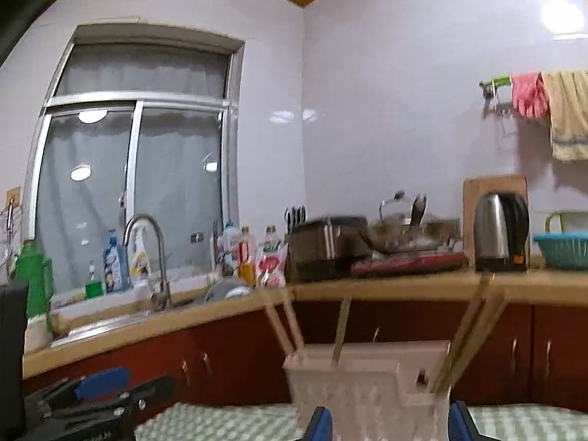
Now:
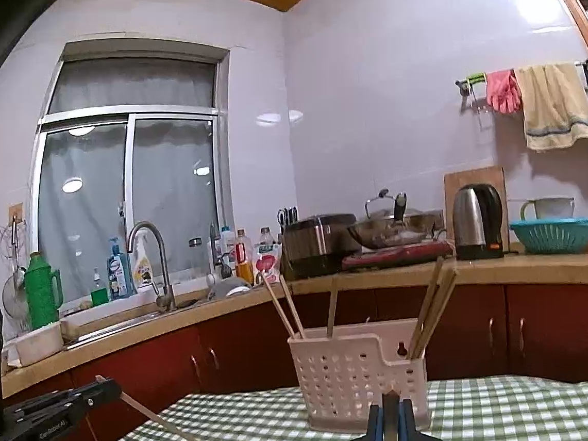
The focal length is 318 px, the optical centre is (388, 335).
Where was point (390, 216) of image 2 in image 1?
[406, 221]
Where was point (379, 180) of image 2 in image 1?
[393, 183]
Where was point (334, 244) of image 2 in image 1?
[343, 248]
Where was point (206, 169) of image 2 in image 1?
[215, 164]
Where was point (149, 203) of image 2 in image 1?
[152, 195]
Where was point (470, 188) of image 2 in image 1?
[495, 195]
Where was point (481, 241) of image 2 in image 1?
[503, 253]
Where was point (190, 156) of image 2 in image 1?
[198, 148]
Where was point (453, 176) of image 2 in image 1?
[472, 182]
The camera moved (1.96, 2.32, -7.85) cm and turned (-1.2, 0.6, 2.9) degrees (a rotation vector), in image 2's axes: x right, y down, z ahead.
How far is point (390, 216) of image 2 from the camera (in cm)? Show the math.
Match in image 1: (406, 221)
Lens distortion: small
Without the rotation = (406, 221) rotated by (1.2, -0.6, -2.9) degrees = (397, 213)
Disparity in x = 397 − 390 = 7 px, too small to triangulate
Estimated depth ≈ 96.7 cm
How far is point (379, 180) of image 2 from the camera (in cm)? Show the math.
Match in image 1: (393, 183)
Lens distortion: too large to triangulate
Estimated depth ≈ 139.5 cm
